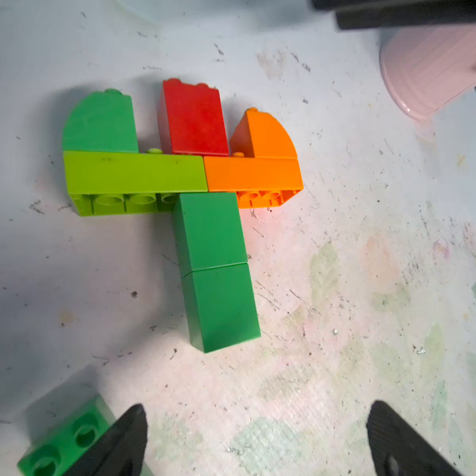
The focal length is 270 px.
Quick check: fingertips to the lego fork seen at (x=190, y=185), along the approach axis, how far? -> Approximately 7.6 centimeters
In the wrist camera's image, what's the vertical gap between the lego fork seen at (x=190, y=185) and the gripper's pointing direction? -> Up: 5.6 centimeters
Would a move to the left bring the gripper in line with the lego fork seen at (x=190, y=185)? (yes/no) -> Yes
